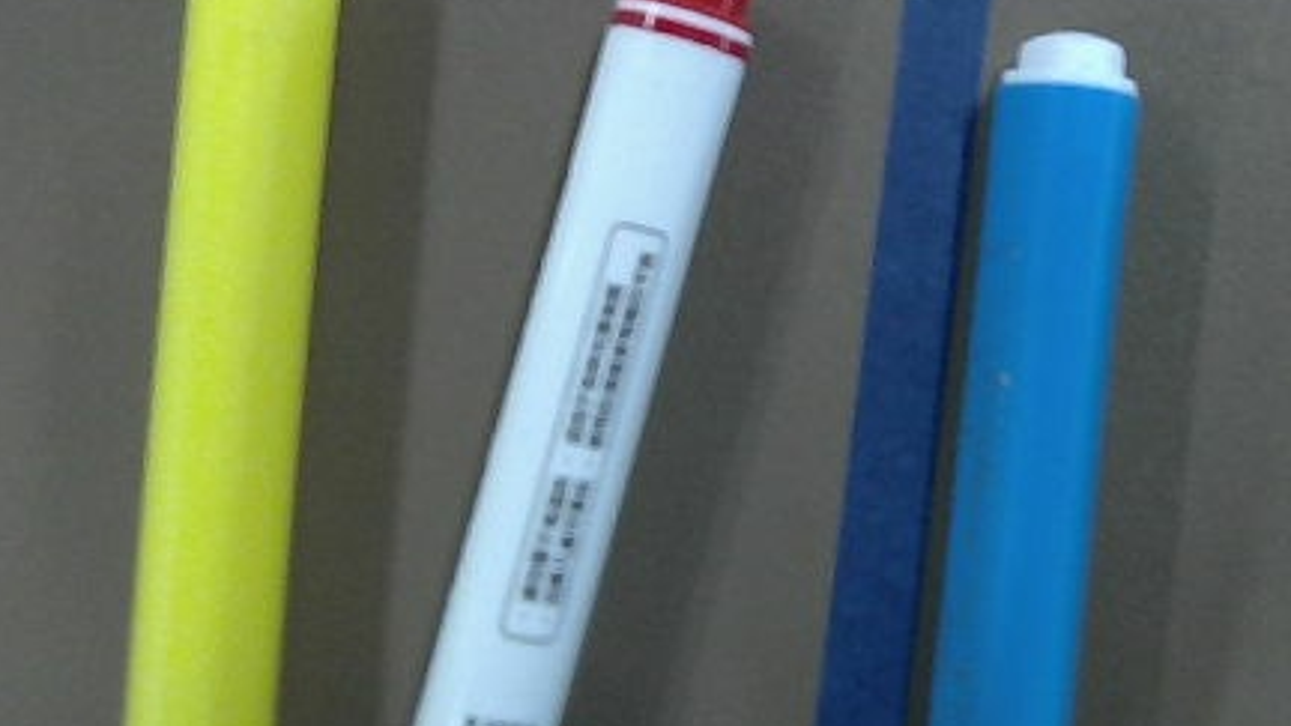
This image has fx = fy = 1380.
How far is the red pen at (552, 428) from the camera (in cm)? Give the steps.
Real size ~ 1.5 cm
Edges: (496, 413), (638, 452)
Size in the image = sqrt((638 - 496)**2 + (452 - 413)**2) = 147 px
Distance = focal length * real size / size in the image = 1380 * 1.5 / 147 = 14.1 cm
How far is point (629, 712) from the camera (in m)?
0.16
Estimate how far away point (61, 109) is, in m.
0.16
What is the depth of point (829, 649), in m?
0.16
